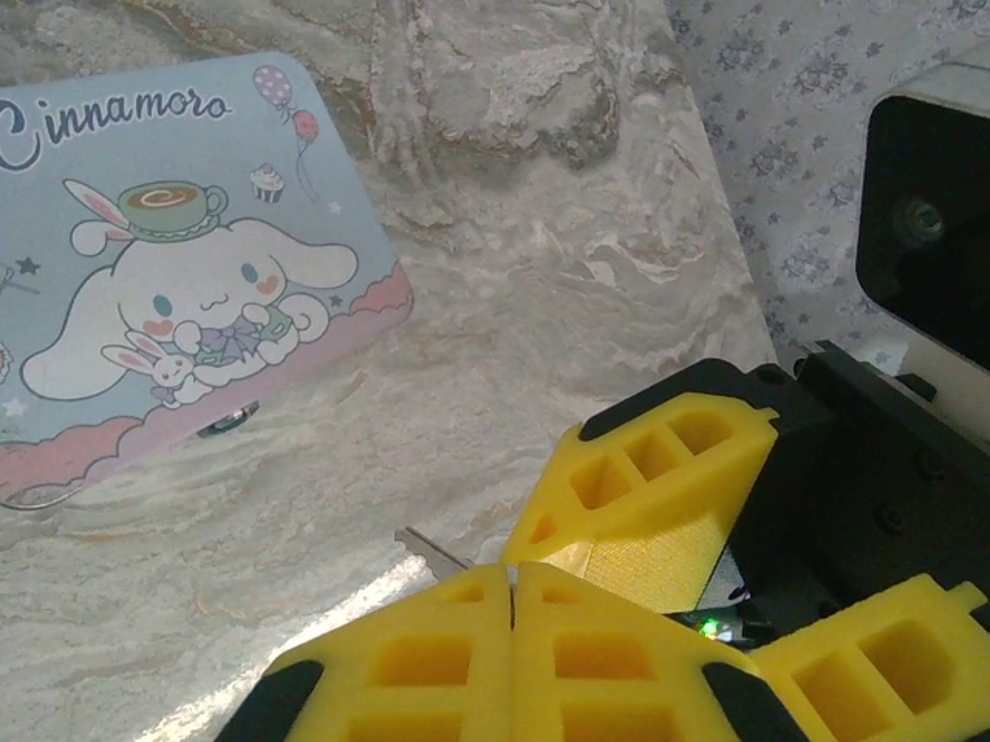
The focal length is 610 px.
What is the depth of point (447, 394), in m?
0.382
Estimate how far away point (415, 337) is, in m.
0.373
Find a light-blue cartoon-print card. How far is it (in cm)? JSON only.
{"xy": [197, 254], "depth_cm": 22.9}
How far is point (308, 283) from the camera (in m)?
0.256
